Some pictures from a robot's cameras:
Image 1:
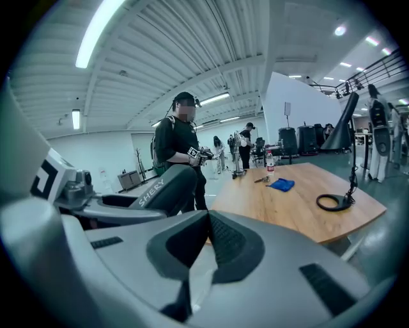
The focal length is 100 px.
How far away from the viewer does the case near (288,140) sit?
2.51 m

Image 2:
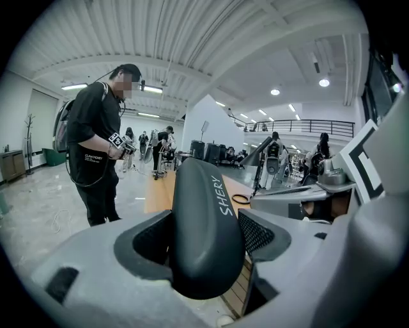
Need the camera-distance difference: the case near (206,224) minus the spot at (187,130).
-3.43 m

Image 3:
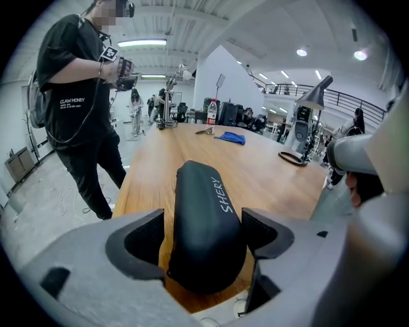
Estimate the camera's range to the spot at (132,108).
2.38 m

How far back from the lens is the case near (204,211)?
0.08 m

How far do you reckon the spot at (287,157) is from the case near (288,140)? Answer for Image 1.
0.56 m

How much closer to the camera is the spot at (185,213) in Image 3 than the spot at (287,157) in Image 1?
2.65 m

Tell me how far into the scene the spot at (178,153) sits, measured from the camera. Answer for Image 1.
0.81 m

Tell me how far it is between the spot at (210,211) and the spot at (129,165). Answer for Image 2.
4.03 m

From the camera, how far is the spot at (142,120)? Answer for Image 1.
3.66 m

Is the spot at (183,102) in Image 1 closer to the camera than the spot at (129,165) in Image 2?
yes

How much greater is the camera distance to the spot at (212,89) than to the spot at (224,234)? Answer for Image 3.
2.77 m

